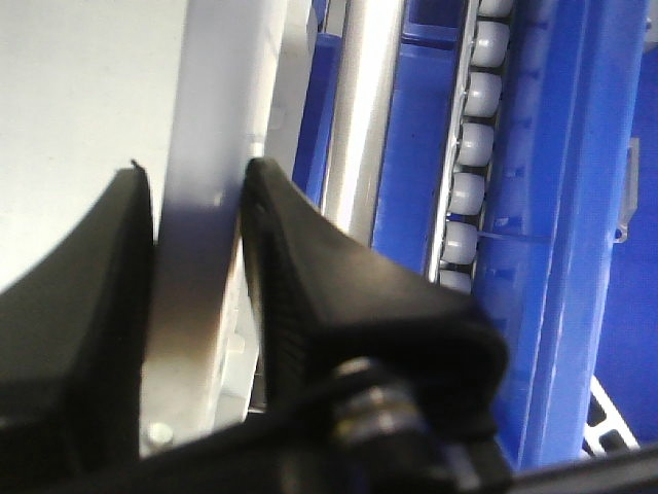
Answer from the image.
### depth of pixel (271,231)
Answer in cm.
about 8.9 cm

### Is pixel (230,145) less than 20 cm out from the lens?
yes

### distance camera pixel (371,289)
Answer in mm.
about 66 mm

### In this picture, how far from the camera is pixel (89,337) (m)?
about 0.061 m

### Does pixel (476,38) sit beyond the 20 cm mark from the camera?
yes

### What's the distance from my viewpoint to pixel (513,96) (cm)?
about 31.9 cm

